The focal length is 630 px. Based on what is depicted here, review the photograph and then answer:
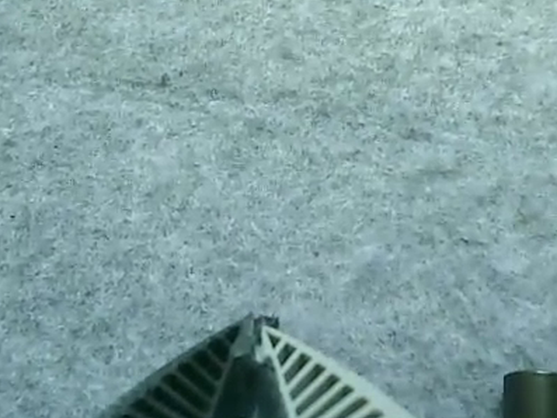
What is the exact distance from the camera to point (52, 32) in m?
0.26

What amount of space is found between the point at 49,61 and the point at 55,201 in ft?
0.21

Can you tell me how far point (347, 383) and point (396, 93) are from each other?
13.5 centimetres

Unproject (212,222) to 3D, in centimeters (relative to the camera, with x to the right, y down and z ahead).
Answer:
(-2.1, 0.4, 20.5)

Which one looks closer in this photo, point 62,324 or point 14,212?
point 62,324

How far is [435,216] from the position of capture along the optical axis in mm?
193

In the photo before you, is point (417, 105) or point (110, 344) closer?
point (110, 344)

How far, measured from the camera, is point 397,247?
0.19m

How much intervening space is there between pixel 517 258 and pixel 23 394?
152 mm

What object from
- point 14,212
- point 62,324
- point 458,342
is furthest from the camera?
point 14,212

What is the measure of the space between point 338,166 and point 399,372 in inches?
2.73

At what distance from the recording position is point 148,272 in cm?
20.1

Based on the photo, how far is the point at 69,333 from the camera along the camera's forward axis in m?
0.20

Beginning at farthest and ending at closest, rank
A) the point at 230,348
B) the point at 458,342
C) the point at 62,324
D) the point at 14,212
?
the point at 14,212 → the point at 62,324 → the point at 458,342 → the point at 230,348

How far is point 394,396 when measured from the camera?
0.17 m

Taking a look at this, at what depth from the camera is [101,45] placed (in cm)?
24.8

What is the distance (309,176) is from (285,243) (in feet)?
0.08

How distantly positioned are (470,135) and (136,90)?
12.0cm

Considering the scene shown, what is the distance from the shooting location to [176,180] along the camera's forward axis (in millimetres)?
215

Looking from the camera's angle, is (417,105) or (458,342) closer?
(458,342)

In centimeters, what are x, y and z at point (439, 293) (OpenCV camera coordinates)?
(4.7, 2.5, 18.3)

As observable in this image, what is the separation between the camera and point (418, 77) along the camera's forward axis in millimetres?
218

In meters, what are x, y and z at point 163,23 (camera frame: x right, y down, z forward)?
(-0.044, -0.071, 0.248)
